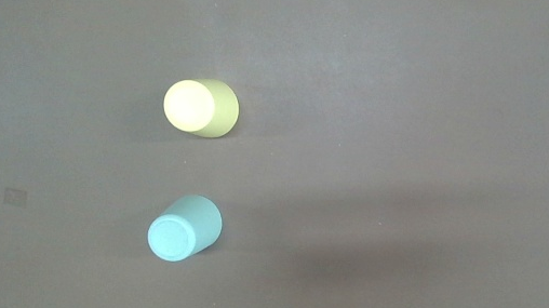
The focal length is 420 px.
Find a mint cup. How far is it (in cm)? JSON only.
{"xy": [189, 225], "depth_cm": 47.9}
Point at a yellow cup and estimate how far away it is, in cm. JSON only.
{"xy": [201, 106], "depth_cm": 45.9}
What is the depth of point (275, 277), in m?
0.57
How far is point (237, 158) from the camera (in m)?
0.55
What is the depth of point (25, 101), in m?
0.54
